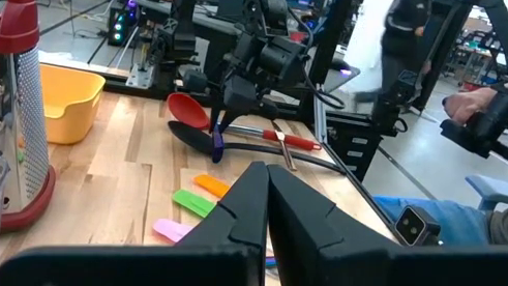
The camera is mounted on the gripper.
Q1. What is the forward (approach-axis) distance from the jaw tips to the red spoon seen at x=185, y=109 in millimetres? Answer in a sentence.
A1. The approach-axis offset between the TCP and the red spoon seen at x=185, y=109 is 417 mm.

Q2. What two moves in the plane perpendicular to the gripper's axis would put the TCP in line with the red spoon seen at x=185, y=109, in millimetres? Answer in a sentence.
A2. The sideways and vertical offset from the gripper's axis to the red spoon seen at x=185, y=109 is 93 mm to the left and 116 mm down.

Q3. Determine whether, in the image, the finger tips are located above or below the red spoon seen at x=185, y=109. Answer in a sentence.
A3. In the image, the finger tips are below the red spoon seen at x=185, y=109.

